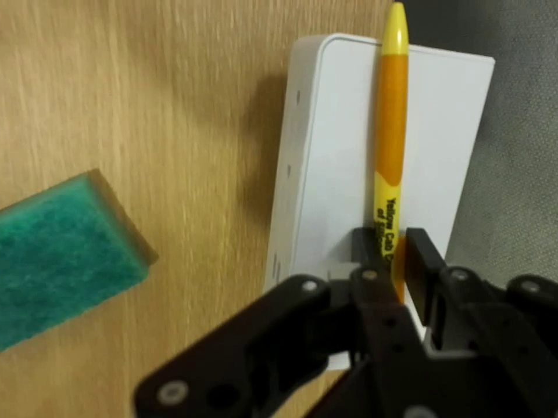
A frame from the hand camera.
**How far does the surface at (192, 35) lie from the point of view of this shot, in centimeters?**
20.5 cm

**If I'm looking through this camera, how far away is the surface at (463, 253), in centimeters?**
29.2 cm

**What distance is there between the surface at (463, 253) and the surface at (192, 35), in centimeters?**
22.3 cm

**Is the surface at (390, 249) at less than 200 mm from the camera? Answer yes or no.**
yes

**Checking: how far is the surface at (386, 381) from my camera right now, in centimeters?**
7.5 cm

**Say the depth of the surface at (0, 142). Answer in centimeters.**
20.6 cm

